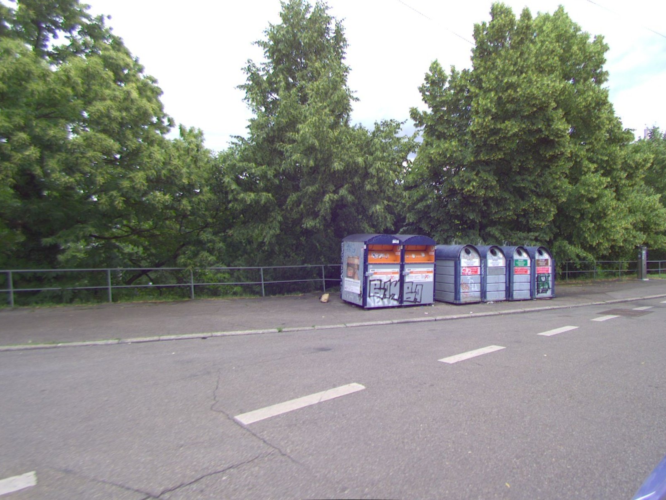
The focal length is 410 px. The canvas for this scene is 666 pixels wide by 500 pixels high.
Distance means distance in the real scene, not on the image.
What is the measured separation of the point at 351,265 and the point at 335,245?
99.3 inches

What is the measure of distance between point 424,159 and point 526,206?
174 inches

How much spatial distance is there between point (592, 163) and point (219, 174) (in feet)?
53.4

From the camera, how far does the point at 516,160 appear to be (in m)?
15.8

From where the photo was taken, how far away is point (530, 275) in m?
12.9

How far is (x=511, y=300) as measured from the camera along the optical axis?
1241cm

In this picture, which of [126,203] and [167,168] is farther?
[126,203]

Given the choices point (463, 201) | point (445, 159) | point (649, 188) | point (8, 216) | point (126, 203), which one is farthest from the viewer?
point (649, 188)

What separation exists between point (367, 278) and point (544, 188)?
995 cm

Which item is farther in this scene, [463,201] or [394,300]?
[463,201]

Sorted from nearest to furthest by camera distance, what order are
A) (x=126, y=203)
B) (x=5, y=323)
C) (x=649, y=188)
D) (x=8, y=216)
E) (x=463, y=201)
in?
(x=5, y=323) → (x=126, y=203) → (x=8, y=216) → (x=463, y=201) → (x=649, y=188)

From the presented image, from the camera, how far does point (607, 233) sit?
681 inches

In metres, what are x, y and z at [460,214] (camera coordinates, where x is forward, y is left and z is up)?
(17.97, -5.64, 1.52)

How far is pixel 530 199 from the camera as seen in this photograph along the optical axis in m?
18.6

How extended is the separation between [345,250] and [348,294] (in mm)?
1185

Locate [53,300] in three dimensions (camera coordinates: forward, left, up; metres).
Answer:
(11.82, 7.72, -1.33)

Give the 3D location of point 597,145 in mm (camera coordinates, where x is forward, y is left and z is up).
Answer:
(19139, -12648, 4813)

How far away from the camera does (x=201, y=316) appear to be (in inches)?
385

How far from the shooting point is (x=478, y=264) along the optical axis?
11954mm

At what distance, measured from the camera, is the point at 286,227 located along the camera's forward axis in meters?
15.2

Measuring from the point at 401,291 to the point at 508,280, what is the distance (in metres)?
3.83

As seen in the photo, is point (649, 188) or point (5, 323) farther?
point (649, 188)

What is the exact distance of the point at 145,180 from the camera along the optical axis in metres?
10.3
